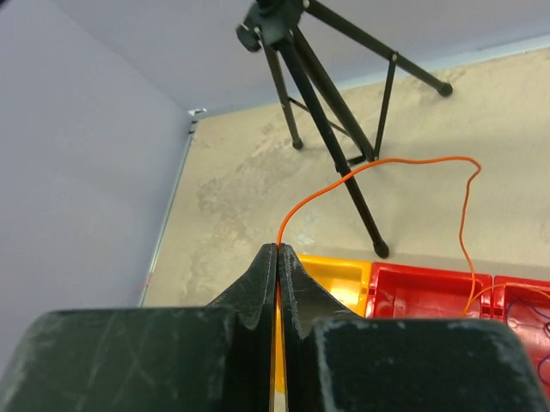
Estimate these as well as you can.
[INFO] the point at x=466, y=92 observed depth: 48.7 cm
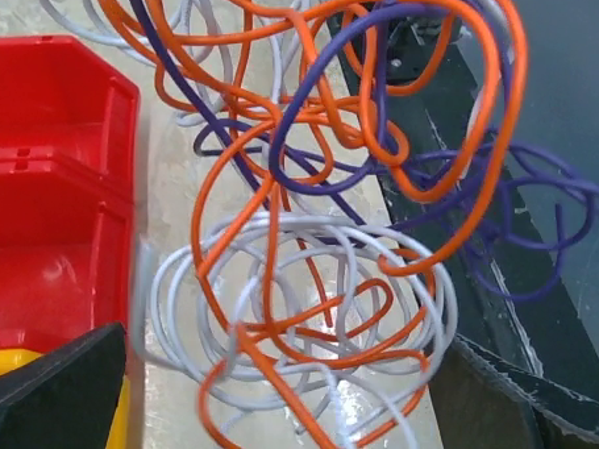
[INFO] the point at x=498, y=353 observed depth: 34.2 cm
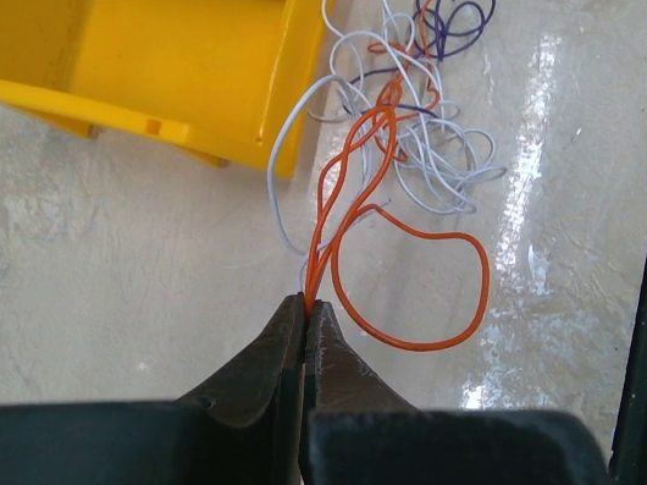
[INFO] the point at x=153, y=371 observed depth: 29.2 cm
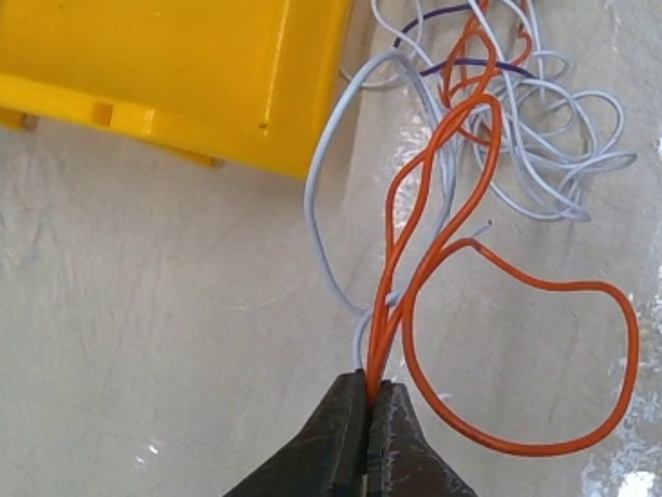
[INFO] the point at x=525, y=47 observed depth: 27.2 cm
